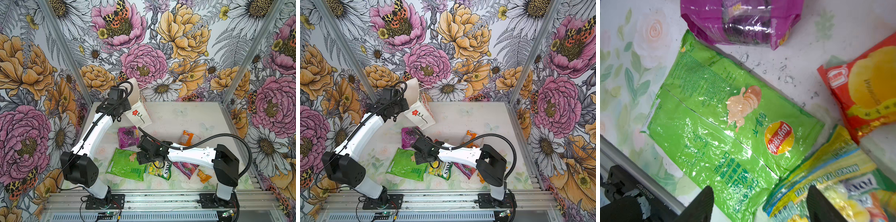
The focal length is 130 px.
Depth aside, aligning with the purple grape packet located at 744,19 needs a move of 1.3 cm to the left and 10.8 cm up.
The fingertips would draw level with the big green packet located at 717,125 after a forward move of 10.3 cm.
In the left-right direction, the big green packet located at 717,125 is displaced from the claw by 5.7 cm to the left.
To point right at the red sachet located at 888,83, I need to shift 12.1 cm to the right and 5.8 cm up.
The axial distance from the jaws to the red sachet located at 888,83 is 6.0 cm.
